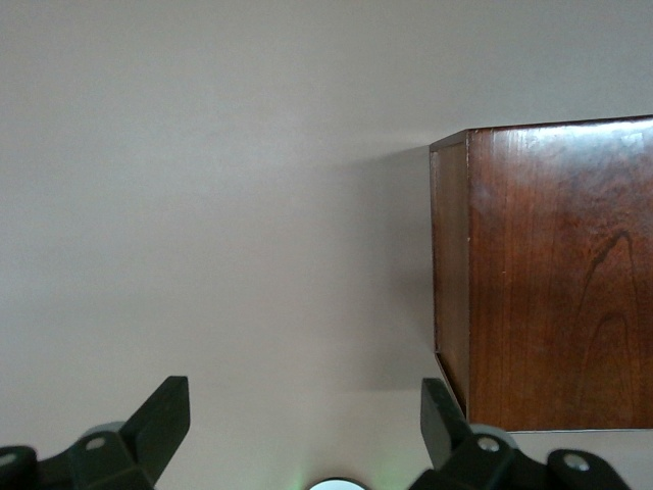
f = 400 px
Input: I need to know if the wooden box located at (551,277) is closer than 1 m to the camera.
Output: yep
Input: Tell me the distance from the viewpoint to the spot at (152,413).
Output: 0.121 m
Input: Can you estimate how far the spot at (583,347) is from the wooden box located at (551,277)?
Output: 0.089 m
Input: Estimate, in the real 3D scene, the distance from the spot at (237,47) to the spot at (138,124).
Output: 0.198 m
